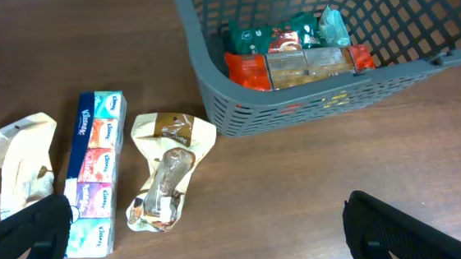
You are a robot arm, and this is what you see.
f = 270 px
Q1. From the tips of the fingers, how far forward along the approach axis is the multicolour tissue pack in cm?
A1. I'd say 24.5 cm.

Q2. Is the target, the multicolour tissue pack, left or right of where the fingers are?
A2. My answer: left.

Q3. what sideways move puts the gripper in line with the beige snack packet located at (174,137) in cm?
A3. I'd say 7.2 cm left.

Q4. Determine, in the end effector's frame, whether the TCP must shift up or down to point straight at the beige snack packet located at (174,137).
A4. Move down.

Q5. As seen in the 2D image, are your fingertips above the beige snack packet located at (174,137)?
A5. No.

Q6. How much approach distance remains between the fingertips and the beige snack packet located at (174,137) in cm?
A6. Approx. 33.0 cm.

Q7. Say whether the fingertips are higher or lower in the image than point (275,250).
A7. In the image, the fingertips appear higher than point (275,250).

